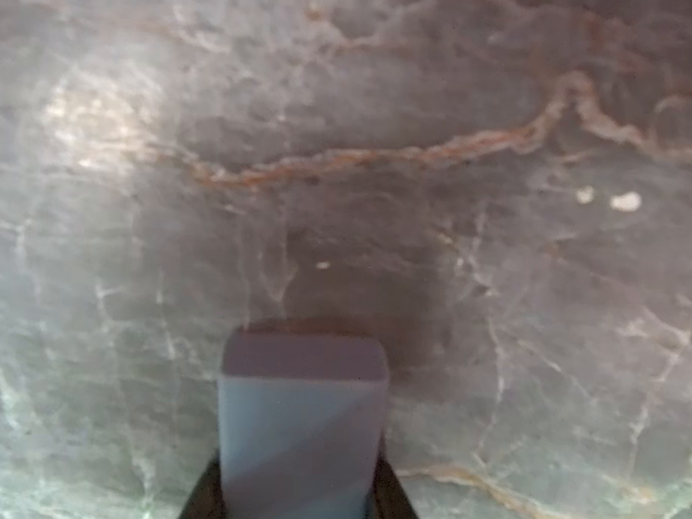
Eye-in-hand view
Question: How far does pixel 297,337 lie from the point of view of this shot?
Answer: Roughly 3.2 in from the viewpoint.

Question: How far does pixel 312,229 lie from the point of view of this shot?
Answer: Roughly 2.9 in from the viewpoint.

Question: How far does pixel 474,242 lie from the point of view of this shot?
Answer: Roughly 3.0 in from the viewpoint.

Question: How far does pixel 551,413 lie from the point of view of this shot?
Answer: Roughly 3.8 in from the viewpoint.

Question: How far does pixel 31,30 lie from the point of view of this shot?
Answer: Roughly 2.2 in from the viewpoint.

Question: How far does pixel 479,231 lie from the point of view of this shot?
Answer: Roughly 3.0 in from the viewpoint.

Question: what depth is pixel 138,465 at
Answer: Estimated at 3.7 in.

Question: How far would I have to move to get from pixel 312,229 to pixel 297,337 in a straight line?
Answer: Just about 0.7 in.

